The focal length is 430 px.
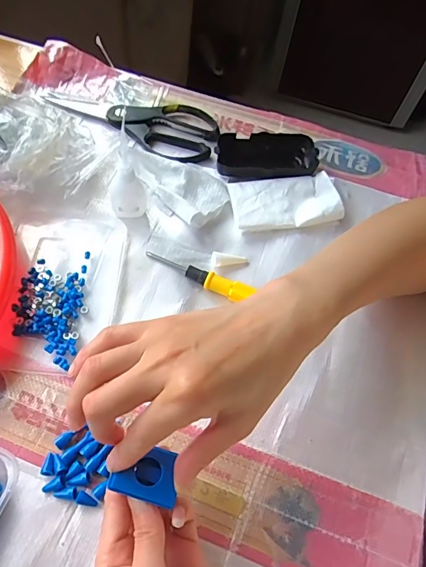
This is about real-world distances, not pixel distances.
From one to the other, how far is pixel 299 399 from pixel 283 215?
19.5 centimetres

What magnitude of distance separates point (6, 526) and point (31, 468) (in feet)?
0.136

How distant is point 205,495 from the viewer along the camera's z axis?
31.4 centimetres

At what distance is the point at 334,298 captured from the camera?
0.947ft

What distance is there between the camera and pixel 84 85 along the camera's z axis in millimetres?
552

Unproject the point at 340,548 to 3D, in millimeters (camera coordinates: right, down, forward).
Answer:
(91, 191, 305)

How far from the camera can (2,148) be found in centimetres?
41.4

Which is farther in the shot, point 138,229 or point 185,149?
point 185,149

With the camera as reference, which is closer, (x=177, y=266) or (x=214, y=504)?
(x=214, y=504)

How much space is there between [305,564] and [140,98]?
1.724ft

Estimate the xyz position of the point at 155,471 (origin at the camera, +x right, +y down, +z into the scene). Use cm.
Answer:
(-3.8, 12.4, 27.2)

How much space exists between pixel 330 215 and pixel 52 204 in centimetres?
29.3

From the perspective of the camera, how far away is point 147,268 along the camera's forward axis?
415mm

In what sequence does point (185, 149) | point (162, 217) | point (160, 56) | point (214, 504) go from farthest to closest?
point (160, 56) > point (185, 149) > point (162, 217) > point (214, 504)

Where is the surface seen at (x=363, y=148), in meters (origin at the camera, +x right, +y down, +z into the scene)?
(0.183, -0.165, 0.549)

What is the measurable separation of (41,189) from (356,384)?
1.169 ft

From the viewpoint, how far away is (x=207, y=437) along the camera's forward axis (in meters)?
0.259

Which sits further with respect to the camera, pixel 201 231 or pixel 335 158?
pixel 335 158

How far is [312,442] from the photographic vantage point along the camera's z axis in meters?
0.346

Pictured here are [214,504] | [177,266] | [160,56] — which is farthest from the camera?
[160,56]

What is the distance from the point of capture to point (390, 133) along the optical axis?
1889 millimetres

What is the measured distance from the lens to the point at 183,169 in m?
0.456

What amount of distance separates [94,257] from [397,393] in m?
0.303
